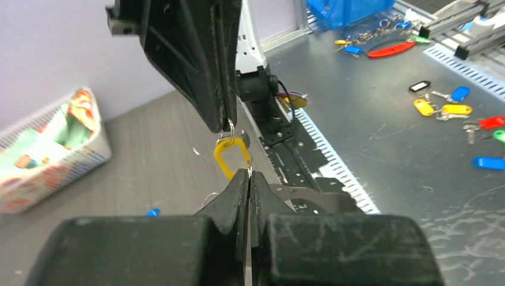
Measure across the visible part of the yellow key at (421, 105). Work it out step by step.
Physical size ≈ 4.3 cm
Opposite edges: (416, 100), (431, 114)
Size in pixels = √((431 − 416)² + (114 − 100)²) = 21 px
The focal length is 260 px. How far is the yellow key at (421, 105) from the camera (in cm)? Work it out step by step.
Depth = focal length × physical size ÷ size in pixels = 260 × 4.3 ÷ 21 = 53.2 cm
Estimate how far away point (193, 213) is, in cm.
53.3
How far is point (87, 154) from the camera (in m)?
0.631
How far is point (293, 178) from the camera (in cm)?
52.3
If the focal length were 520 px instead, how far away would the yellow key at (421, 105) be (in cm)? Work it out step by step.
Depth = focal length × physical size ÷ size in pixels = 520 × 4.3 ÷ 21 = 106.5 cm
